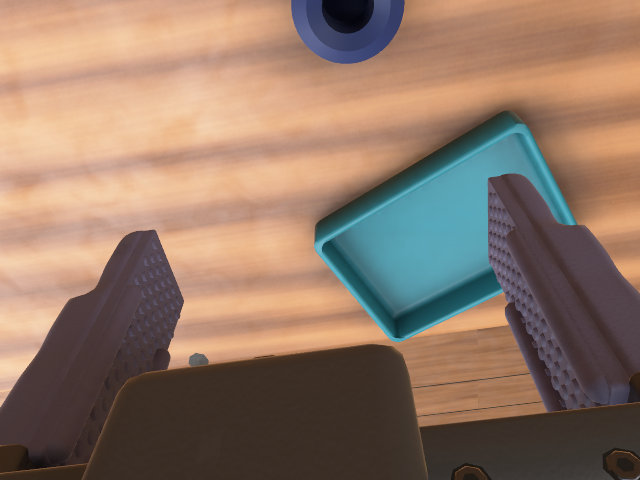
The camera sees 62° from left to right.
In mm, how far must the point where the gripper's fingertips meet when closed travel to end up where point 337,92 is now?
187

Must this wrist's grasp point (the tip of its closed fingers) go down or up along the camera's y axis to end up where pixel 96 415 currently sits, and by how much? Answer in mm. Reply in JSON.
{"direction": "down", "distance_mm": 35}

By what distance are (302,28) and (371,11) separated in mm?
37

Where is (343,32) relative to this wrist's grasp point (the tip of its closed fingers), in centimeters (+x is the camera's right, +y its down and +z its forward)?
(1.1, -10.7, 11.4)

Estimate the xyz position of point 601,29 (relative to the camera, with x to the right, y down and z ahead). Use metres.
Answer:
(0.160, -0.120, 0.303)

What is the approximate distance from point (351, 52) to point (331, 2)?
1.65 inches

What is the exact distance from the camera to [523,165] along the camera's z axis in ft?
1.13

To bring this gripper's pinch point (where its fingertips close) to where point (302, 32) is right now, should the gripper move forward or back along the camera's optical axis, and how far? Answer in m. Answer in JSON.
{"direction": "forward", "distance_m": 0.110}

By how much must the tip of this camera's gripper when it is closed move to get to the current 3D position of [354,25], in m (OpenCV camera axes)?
(0.017, -0.115, 0.125)

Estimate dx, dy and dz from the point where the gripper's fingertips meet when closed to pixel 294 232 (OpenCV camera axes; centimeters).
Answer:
(-1.9, -0.6, 21.7)

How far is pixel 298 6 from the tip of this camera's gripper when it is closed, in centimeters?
15.5

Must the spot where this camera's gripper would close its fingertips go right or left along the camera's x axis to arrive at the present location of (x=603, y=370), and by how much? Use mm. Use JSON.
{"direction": "right", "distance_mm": 45}

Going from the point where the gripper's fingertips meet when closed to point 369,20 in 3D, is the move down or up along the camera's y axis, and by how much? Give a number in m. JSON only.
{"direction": "up", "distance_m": 0.111}

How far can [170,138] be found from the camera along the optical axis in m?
0.34

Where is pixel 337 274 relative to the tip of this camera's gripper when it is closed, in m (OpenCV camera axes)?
(0.011, 0.022, 0.203)

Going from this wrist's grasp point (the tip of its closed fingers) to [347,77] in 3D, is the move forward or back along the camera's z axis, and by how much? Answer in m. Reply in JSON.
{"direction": "forward", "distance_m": 0.159}

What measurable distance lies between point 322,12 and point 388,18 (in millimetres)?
33

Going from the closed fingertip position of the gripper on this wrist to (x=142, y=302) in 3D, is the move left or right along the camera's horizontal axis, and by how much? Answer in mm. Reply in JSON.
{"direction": "left", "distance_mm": 48}

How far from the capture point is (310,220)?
1.215ft

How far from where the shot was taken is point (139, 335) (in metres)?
0.14
